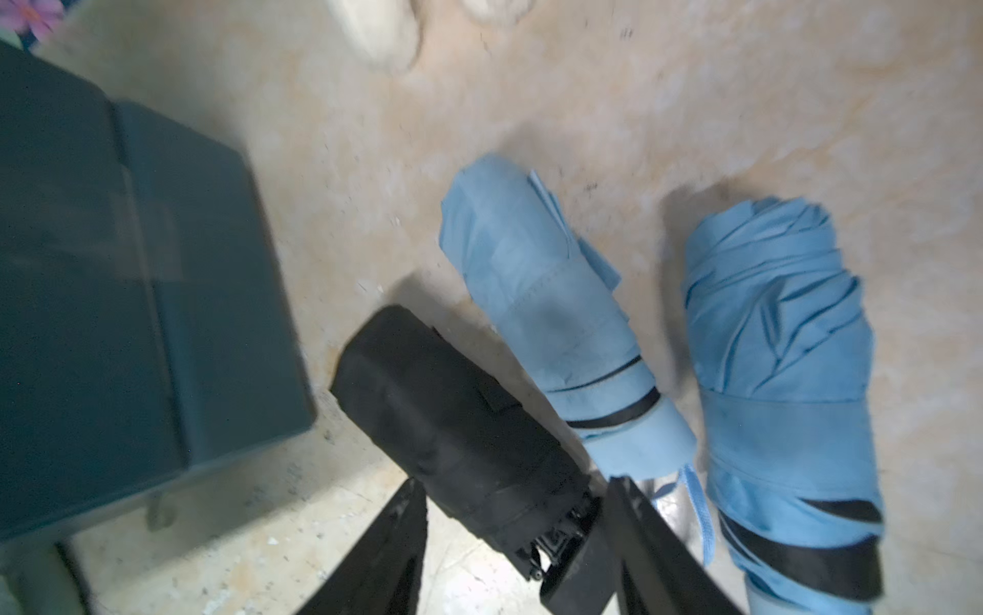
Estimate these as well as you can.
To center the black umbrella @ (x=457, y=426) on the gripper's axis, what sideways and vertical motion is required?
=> Left: 2.3 cm, down: 3.8 cm
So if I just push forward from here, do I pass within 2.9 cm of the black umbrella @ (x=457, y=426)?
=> No
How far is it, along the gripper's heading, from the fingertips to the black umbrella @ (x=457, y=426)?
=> 6.3 cm
